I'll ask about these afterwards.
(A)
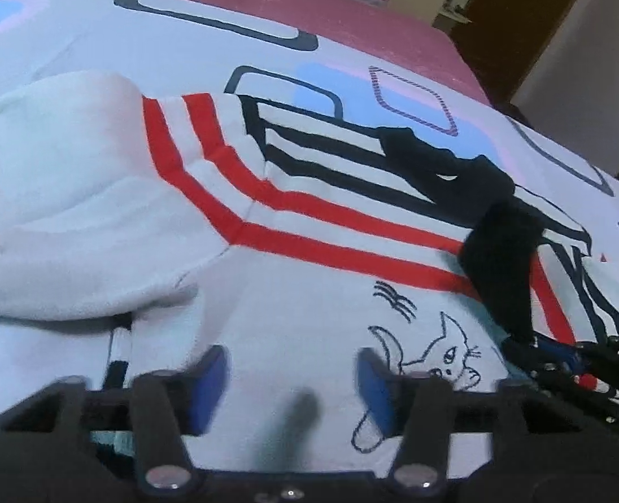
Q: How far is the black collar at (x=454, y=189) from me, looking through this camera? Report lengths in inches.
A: about 13.7in
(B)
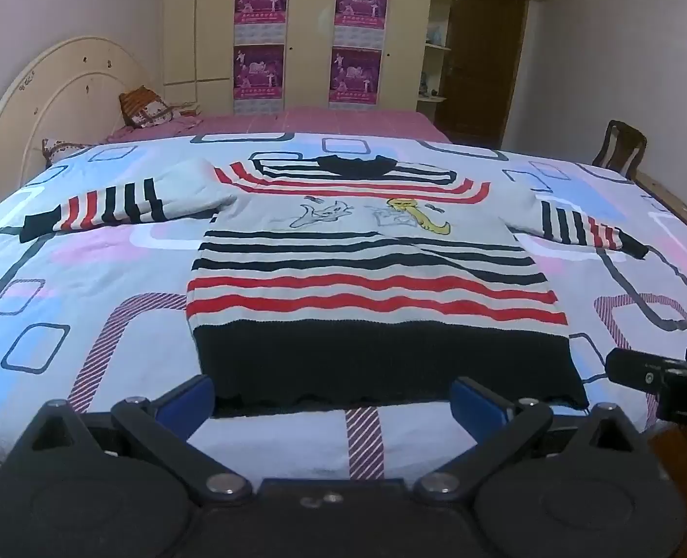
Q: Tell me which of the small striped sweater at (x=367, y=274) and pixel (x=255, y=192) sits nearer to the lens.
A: the small striped sweater at (x=367, y=274)
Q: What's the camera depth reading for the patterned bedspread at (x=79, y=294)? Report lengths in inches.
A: about 12.7in
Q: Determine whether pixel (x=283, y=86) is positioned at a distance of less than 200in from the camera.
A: yes
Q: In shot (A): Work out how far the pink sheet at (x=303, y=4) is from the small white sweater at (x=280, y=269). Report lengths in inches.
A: about 58.5in
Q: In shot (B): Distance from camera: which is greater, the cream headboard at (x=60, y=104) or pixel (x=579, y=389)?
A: the cream headboard at (x=60, y=104)
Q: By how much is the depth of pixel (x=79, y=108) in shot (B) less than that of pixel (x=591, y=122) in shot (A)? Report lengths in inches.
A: 47.3in
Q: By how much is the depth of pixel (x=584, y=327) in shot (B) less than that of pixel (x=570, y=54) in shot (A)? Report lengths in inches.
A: 89.2in
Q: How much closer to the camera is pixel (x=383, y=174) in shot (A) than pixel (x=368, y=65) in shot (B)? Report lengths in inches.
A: 85.1in
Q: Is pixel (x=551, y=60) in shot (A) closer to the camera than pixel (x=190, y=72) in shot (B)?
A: no
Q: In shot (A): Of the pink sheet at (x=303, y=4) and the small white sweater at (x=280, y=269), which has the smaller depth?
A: the small white sweater
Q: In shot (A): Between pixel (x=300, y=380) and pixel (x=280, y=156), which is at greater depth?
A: pixel (x=280, y=156)
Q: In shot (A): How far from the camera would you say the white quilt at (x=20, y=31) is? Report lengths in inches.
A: about 11.2in
